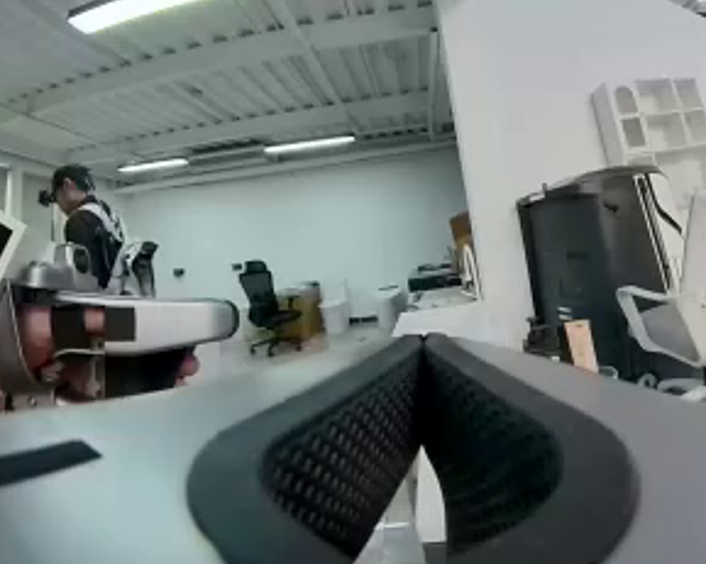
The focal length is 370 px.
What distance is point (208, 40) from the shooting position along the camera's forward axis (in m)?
2.533

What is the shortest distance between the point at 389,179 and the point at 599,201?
4.296 metres

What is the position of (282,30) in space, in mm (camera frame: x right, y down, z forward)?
(-636, -1887, 2443)

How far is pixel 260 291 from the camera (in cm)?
503.3

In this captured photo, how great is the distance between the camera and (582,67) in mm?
2345

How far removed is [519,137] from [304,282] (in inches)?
161.32

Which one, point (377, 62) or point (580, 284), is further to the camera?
point (377, 62)

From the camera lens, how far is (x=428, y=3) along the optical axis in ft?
7.089

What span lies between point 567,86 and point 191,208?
19.090 feet

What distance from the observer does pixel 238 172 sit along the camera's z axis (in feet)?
19.183

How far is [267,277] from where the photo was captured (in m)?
5.184

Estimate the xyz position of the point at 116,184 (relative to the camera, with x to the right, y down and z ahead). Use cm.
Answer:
(-436.5, -149.6, 626.5)

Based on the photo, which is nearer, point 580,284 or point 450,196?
point 580,284

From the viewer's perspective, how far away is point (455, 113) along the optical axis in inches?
73.03

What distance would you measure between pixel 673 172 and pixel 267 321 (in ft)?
15.577

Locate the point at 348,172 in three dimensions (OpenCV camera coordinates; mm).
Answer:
(-107, -1651, 5515)

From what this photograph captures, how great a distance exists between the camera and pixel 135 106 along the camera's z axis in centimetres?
368.0

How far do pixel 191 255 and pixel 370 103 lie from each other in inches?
155.23

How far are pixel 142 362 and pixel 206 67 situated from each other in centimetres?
315.5

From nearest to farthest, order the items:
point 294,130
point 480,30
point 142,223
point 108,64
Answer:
point 480,30 < point 108,64 < point 294,130 < point 142,223

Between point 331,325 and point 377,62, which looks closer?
point 377,62

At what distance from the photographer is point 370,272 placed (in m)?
5.688

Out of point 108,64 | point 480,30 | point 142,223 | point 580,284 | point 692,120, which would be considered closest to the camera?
point 580,284
